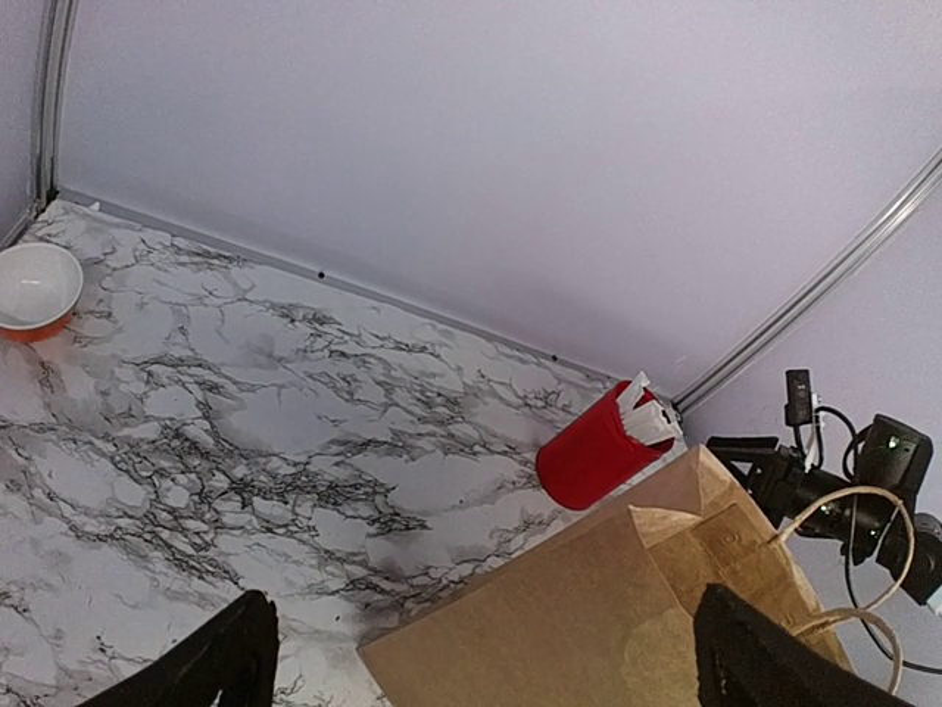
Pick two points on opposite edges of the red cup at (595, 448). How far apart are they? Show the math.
Real size ~ 9.4 cm
Endpoints: (575, 421), (621, 482)
Size in pixels = sqrt((621 - 575)**2 + (482 - 421)**2) = 76 px
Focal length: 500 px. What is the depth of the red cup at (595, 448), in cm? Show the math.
Depth = focal length * real size / size in pixels = 500 * 9.4 / 76 = 61.8 cm
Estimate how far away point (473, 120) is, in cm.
53.9
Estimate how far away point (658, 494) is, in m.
0.262
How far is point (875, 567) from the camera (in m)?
0.556
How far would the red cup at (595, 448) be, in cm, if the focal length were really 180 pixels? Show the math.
Depth = focal length * real size / size in pixels = 180 * 9.4 / 76 = 22.3 cm
